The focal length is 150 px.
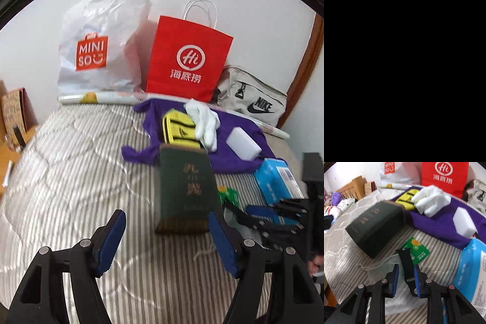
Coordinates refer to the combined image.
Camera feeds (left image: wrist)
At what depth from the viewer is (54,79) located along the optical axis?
1.403 ft

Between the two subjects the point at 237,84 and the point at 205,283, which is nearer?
the point at 205,283

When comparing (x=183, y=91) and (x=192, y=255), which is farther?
(x=183, y=91)

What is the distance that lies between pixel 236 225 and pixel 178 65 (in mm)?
438

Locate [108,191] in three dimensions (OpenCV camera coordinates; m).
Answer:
(-0.083, 0.044, 0.225)

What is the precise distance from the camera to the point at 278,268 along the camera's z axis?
0.05 m

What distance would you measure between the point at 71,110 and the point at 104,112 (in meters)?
0.10

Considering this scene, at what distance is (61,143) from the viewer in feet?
0.88

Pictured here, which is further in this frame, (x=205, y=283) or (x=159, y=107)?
(x=159, y=107)

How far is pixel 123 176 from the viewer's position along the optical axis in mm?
250

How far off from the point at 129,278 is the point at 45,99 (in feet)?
2.31

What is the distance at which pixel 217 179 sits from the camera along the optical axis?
0.29 m

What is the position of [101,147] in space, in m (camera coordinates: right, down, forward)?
(-0.117, -0.030, 0.283)

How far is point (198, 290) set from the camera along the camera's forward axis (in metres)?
0.15

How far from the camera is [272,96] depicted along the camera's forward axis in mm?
453

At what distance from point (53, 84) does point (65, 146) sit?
0.41 metres

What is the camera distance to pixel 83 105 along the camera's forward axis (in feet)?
1.22
